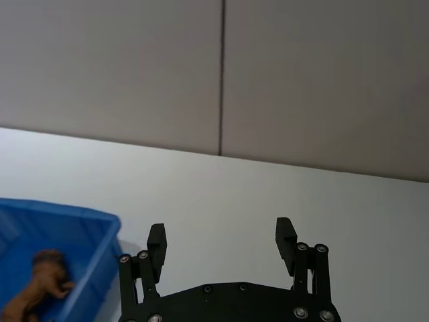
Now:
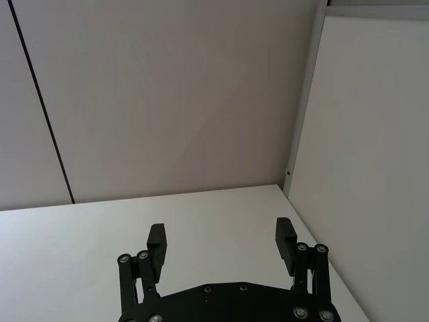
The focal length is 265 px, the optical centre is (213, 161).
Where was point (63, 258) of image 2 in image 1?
[213, 207]
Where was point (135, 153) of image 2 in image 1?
[296, 118]
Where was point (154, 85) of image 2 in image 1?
[350, 42]
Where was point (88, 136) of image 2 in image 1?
[255, 91]
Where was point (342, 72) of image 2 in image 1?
out of view
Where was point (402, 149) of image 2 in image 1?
out of view
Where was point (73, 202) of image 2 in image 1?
[219, 154]
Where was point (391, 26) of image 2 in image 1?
out of view
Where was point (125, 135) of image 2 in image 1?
[293, 96]
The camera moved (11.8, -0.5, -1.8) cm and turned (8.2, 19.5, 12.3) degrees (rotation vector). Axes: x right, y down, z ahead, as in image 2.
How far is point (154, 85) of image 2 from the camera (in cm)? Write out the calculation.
Same point in image 1: (350, 42)
Lens distortion: small
Corrected for the turn = (350, 42) rotated by (-8.2, -19.5, -12.3) degrees = (226, 80)
Parallax in x = 226 - 154 = 72 px
Pixels from centre = 226 - 213 = 13 px
Depth = (focal length * move right - pixels from centre * move ahead) / parallax = (265 * 11.8 - 13 * (-1.8)) / 72 = (3127 - (-23.4)) / 72 = 3150.4 / 72 = 43.8 cm
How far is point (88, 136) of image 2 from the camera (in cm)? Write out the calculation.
Same point in image 1: (255, 91)
Lens distortion: small
Corrected for the turn = (255, 91) rotated by (-8.2, -19.5, -12.3) degrees = (153, 132)
Parallax in x = 153 - 88 = 65 px
Pixels from centre = 153 - 213 = -60 px
Depth = (focal length * move right - pixels from centre * move ahead) / parallax = (265 * 11.8 - (-60) * (-1.8)) / 65 = (3127 - 108) / 65 = 3019 / 65 = 46.4 cm
